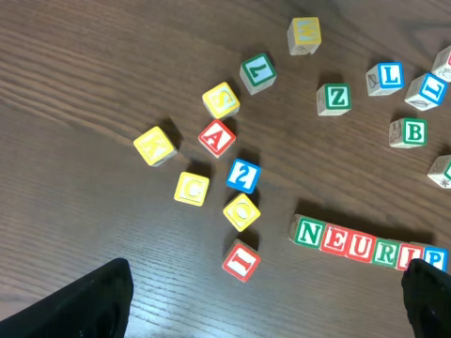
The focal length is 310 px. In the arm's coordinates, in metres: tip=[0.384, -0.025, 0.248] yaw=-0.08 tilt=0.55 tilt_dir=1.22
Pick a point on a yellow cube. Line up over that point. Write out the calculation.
Yellow cube: at (241, 211)
Where the gripper would land: (228, 217)
Gap right in the image ≈ 0.013 m
Gap up in the image ≈ 0.006 m
Image right, in the arm's axes = (cos(yaw), sin(yaw)) = (cos(-0.08), sin(-0.08)) = (0.997, -0.080)
Image up, in the arm's axes = (-sin(yaw), cos(yaw)) = (0.080, 0.997)
Move = gap right · image right + gap up · image up = 0.013 · (0.997, -0.080) + 0.006 · (0.080, 0.997) = (0.013, 0.005) m
Goal = tip + move = (0.384, -0.025) + (0.013, 0.005) = (0.397, -0.020) m
Length of the move = √(0.013² + 0.005²) = 0.014 m
Already lined up (within 0.02 m)? 0.014 < 0.02, so yes
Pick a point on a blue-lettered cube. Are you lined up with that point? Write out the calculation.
Blue-lettered cube: at (425, 97)
Where the gripper would land: (228, 217)
Gap right in the image ≈ 0.225 m
Gap up in the image ≈ 0.139 m
Image right, in the arm's axes = (cos(yaw), sin(yaw)) = (cos(-0.08), sin(-0.08)) = (0.997, -0.080)
Image up, in the arm's axes = (-sin(yaw), cos(yaw)) = (0.080, 0.997)
Move = gap right · image right + gap up · image up = 0.225 · (0.997, -0.080) + 0.139 · (0.080, 0.997) = (0.235, 0.121) m
Goal = tip + move = (0.384, -0.025) + (0.235, 0.121) = (0.619, 0.096) m
Length of the move = √(0.235² + 0.121²) = 0.264 m
Lined up (within 0.02 m)? 0.264 ≥ 0.02, so no
